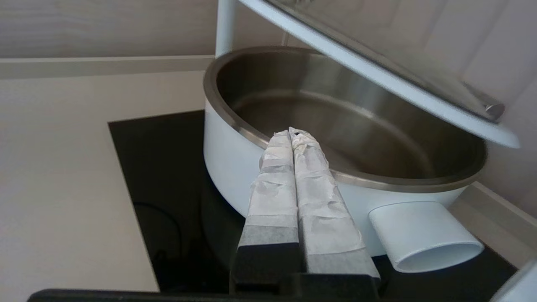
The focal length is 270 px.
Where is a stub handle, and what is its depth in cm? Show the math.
Position in the image: (423, 235)
Opposite edges: (420, 202), (434, 270)
Apparent size = √((434 − 420)² + (270 − 202)²) = 69 px
Physical size ≈ 5.2 cm
Distance from the camera = focal length × physical size ÷ apparent size = 270 × 5.2 ÷ 69 = 20.3 cm
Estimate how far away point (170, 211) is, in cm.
27.7
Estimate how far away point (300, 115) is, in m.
0.461
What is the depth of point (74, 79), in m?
0.471
